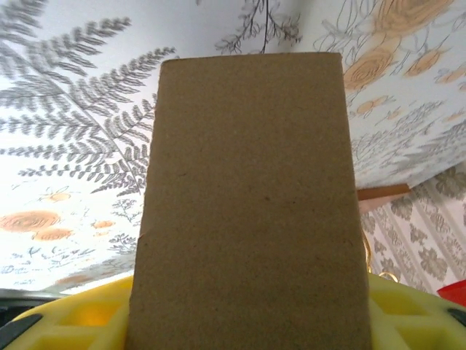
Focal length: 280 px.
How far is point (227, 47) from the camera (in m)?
0.105
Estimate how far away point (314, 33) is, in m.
0.112
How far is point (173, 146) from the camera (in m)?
0.069
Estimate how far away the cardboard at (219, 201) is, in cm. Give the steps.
Physical span: about 4.8 cm
Opposite edges: (145, 201), (357, 201)
Span in the image = 357 - 145 = 212 px
Distance from the camera = focal length * physical span / span in the image = 280 * 4.8 / 212 = 6.3 cm
